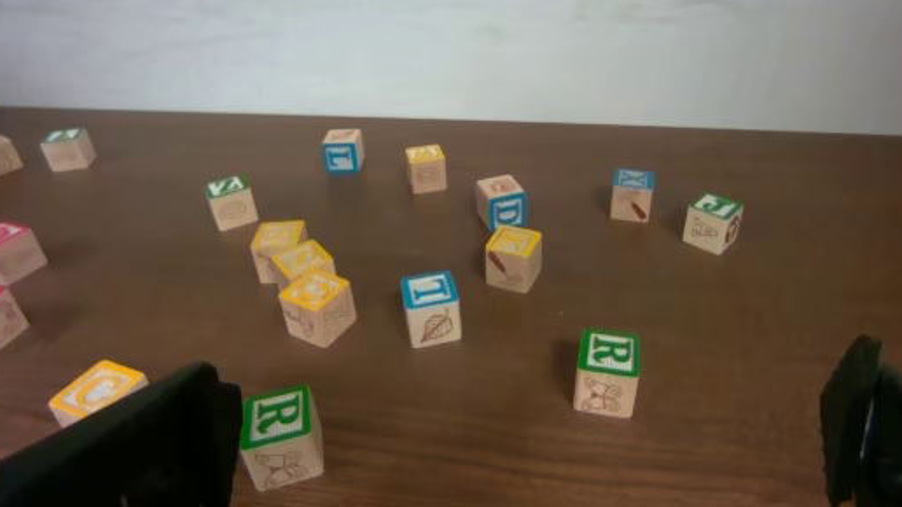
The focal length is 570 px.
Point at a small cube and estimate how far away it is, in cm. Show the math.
Pixel: (714, 212)
Endpoints: (703, 249), (721, 196)
Apparent size = √((721 - 703)² + (249 - 196)²) = 56 px
Physical size ≈ 4.2 cm
Depth = focal length · physical size / apparent size = 570 · 4.2 / 56 = 42.8 cm
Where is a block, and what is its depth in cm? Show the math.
Pixel: (605, 357)
Endpoints: (603, 413), (612, 332)
Apparent size = √((612 - 603)² + (413 - 332)²) = 81 px
Physical size ≈ 4.1 cm
Depth = focal length · physical size / apparent size = 570 · 4.1 / 81 = 28.9 cm
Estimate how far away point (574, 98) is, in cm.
61.0
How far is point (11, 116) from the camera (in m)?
0.662
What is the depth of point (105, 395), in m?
0.269
